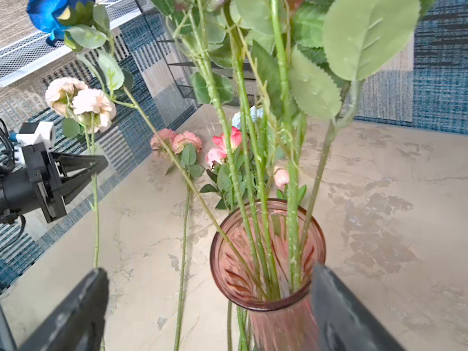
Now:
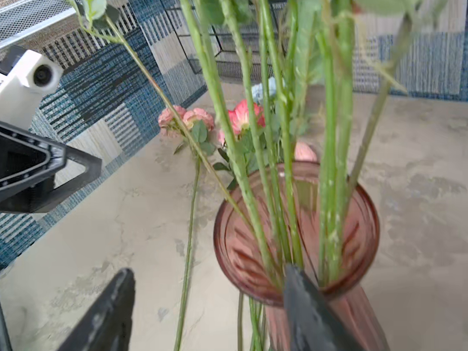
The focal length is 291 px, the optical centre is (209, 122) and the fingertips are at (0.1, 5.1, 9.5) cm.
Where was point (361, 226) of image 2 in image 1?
[315, 249]
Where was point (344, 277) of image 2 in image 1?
[301, 288]
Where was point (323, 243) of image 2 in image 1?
[289, 263]
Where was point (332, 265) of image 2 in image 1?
[294, 280]
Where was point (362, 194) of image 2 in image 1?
[316, 225]
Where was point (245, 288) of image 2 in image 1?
[234, 298]
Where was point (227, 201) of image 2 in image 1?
[218, 232]
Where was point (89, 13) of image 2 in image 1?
[110, 85]
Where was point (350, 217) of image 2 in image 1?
[308, 243]
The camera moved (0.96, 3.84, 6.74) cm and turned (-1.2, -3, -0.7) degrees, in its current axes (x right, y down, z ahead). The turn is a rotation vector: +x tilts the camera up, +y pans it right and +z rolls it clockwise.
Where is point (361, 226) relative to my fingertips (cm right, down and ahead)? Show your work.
Match in image 1: (315, 249)
Lens distortion: small
Without the rotation = (315, 249) rotated by (1.2, 3, 0.7) degrees = (330, 246)
Disparity in x = 330 - 361 = -31 px
Pixels from centre = 330 - 209 = 121 px
Depth = (focal length * move right - pixels from centre * move ahead) / disparity = (291 * 0.96 - 121 * 6.74) / (-31) = (279.36 - 815.54) / (-31) = -536.18 / (-31) = 17.3 cm
Right of the camera ≈ 9.0 cm
Down from the camera ≈ 5.8 cm
From the fingertips = (right, down, depth) - fingertips = (9.0, 5.8, 17.3) - (0.1, 5.1, 9.5) = (8.9, 0.7, 7.8) cm
Between the fingers? no
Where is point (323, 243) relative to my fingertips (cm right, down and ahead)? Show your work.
Match in image 1: (289, 263)
Lens distortion: small
Without the rotation = (289, 263) rotated by (1.2, 3, 0.7) degrees = (303, 259)
Disparity in x = 303 - 323 = -20 px
Pixels from centre = 303 - 209 = 94 px
Depth = (focal length * move right - pixels from centre * move ahead) / disparity = (291 * 0.96 - 94 * 6.74) / (-20) = (279.36 - 633.56) / (-20) = -354.2 / (-20) = 17.7 cm
Right of the camera ≈ 7.0 cm
Down from the camera ≈ 6.9 cm
From the fingertips = (right, down, depth) - fingertips = (7.0, 6.9, 17.7) - (0.1, 5.1, 9.5) = (6.9, 1.8, 8.2) cm
Between the fingers? no
